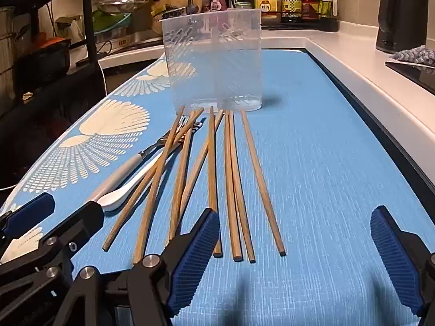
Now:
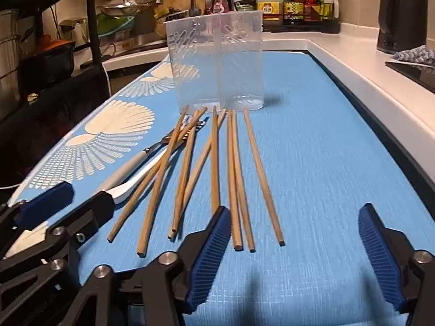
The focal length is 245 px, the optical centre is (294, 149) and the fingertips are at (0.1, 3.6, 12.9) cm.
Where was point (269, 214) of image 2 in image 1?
[269, 222]
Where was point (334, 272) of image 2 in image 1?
[337, 284]
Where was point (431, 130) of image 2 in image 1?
out of view
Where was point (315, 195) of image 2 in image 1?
[316, 202]
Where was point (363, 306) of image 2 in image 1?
[370, 316]
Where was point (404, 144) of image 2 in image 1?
[405, 147]
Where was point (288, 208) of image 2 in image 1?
[289, 216]
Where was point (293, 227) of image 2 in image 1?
[294, 236]
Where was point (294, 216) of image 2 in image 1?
[295, 224]
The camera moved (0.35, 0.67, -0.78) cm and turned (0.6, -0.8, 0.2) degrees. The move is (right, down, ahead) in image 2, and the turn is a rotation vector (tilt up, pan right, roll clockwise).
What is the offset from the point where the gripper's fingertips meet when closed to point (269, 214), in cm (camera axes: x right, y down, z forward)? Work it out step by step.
Same point in image 1: (269, 222)
Lens distortion: small
Without the rotation = (269, 222) rotated by (-0.6, 0.8, -0.2) degrees = (273, 225)
Disparity in y = 225 - 214 = 11 px
Pixels from centre = 225 - 149 = 76 px
Depth = (focal length × move down - pixels from centre × move ahead) / disparity = (245 × 0.67 - 76 × (-0.78)) / 11 = (164.15 - (-59.28)) / 11 = 223.43 / 11 = 20.3 cm
Right of the camera = (x - centre x) × depth / focal length = (269 - 294) × 20.3 / 245 = -2.1 cm
Down from the camera = (y - centre y) × depth / focal length = (214 - 149) × 20.3 / 245 = 5.4 cm
From the fingertips = (right, down, depth) - fingertips = (-2.1, 5.4, 20.3) - (0.1, 3.6, 12.9) = (-2.2, 1.8, 7.4) cm
Would closing now pinch that exact spot? no
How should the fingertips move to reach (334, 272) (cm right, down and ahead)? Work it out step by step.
Same point in image 1: (337, 284)
Lens distortion: too large to triangulate
Depth by eye ≈ 14.9 cm
Right of the camera ≈ 2.7 cm
Down from the camera ≈ 8.3 cm
From the fingertips = (right, down, depth) - fingertips = (2.7, 8.3, 14.9) - (0.1, 3.6, 12.9) = (2.6, 4.7, 2.0) cm
Would closing now pinch that exact spot? no
